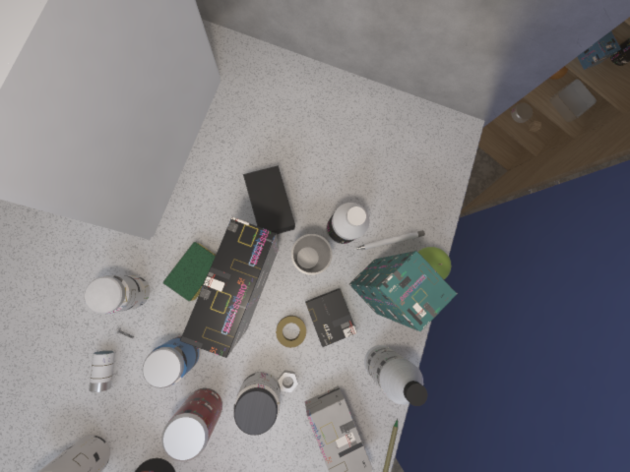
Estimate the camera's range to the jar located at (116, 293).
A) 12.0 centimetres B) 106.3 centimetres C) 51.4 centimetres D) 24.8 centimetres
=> C
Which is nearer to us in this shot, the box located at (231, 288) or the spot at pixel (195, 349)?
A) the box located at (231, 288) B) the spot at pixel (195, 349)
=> A
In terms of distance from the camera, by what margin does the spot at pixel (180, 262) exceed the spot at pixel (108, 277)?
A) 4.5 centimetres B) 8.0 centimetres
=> B
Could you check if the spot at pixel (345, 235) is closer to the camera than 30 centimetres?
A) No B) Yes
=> A
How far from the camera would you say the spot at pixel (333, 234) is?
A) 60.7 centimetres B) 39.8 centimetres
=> A
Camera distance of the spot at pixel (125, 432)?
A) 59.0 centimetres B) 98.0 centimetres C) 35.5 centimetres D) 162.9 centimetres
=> A
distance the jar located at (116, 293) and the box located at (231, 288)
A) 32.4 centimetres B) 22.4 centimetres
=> B
